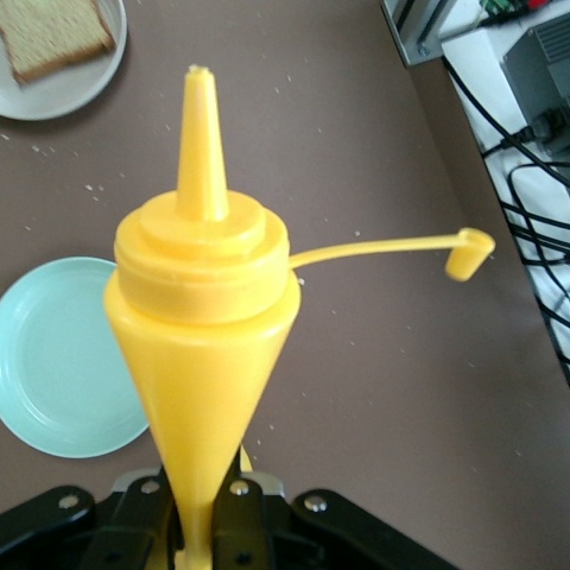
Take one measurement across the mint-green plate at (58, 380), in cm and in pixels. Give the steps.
True size ≈ 19.3 cm
Edge pixels: (37, 267), (77, 457)
Size in pixels = √((77 − 37)² + (457 − 267)²) = 194 px
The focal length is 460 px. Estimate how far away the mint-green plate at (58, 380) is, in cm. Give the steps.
Depth = focal length × true size ÷ size in pixels = 460 × 19.3 ÷ 194 = 45.8 cm
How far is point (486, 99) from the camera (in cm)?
49.0
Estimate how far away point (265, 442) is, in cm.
46.4
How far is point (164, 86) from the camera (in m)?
0.502
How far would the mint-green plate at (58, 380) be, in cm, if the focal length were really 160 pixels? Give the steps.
Depth = focal length × true size ÷ size in pixels = 160 × 19.3 ÷ 194 = 15.9 cm
